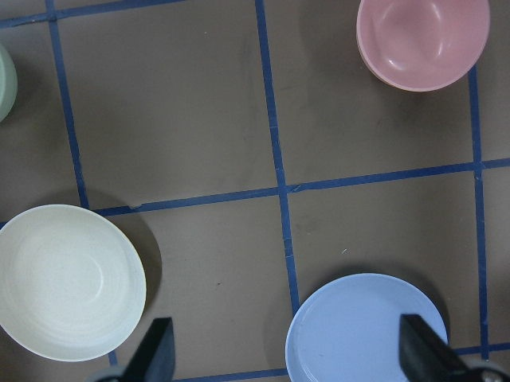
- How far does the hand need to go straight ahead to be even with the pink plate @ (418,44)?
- 28.3 centimetres
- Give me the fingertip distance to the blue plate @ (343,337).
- 35.7 centimetres
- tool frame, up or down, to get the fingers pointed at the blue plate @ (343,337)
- Down
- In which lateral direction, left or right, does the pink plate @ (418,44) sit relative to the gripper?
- Right
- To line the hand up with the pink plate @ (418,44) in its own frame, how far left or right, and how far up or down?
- Right 17.4 centimetres and up 20.3 centimetres
